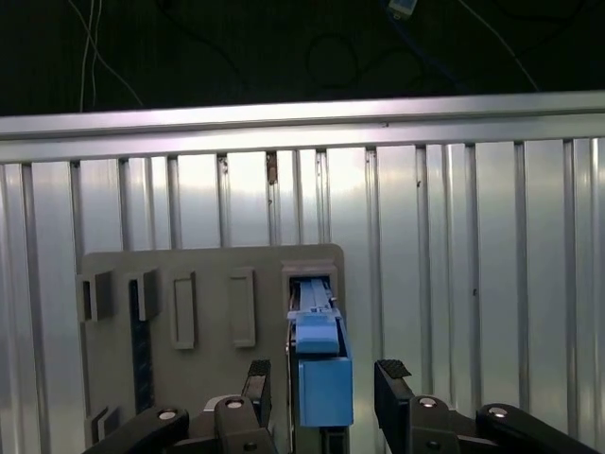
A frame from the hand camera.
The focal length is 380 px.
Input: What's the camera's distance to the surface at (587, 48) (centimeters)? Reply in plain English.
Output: The depth of the surface at (587, 48) is 101.7 centimeters.
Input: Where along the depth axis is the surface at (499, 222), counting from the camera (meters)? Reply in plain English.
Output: The z-distance from the camera to the surface at (499, 222) is 0.299 meters.
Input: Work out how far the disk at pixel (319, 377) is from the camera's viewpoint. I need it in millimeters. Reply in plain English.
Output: The distance from the camera to the disk at pixel (319, 377) is 143 millimeters.
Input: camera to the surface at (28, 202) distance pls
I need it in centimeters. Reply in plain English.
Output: Measured from the camera, the surface at (28, 202) is 30.2 centimeters away.
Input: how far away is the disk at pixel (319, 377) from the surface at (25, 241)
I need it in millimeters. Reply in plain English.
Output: In the real scene, the surface at (25, 241) and the disk at pixel (319, 377) are separated by 283 millimeters, point to point.
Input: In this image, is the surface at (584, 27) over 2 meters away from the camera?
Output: Nope.
